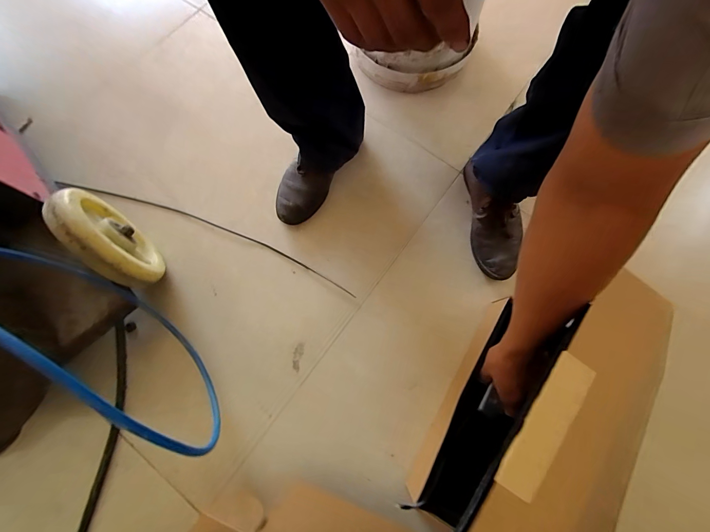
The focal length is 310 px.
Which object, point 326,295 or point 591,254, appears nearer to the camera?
point 591,254

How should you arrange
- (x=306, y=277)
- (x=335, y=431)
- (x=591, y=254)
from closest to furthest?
1. (x=591, y=254)
2. (x=335, y=431)
3. (x=306, y=277)

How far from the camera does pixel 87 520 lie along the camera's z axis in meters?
0.497

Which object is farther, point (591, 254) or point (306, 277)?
point (306, 277)

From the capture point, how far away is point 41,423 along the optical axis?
484mm

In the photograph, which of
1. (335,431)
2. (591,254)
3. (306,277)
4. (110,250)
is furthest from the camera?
(306,277)

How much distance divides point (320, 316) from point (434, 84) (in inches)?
24.03

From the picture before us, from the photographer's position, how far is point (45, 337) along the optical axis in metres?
0.463

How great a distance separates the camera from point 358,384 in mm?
571

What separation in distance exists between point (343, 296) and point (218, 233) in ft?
0.970

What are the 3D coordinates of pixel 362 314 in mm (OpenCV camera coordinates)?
(16, 94, 601)

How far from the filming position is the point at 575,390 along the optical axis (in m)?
0.304

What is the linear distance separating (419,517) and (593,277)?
0.442 m

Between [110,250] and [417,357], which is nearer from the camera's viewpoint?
[110,250]

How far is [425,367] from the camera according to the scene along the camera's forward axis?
578 mm

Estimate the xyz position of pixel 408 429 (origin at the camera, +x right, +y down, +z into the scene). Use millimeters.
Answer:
(95, 290, 546)

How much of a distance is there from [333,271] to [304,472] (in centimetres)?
35.3

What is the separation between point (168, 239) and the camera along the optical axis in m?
0.620

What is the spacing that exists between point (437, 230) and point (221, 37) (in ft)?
2.644

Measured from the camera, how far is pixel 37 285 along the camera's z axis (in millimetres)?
505

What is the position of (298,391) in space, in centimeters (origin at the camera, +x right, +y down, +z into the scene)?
(-10.3, 22.7, 55.9)

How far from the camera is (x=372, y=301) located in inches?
23.95

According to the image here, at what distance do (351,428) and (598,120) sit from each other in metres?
0.543
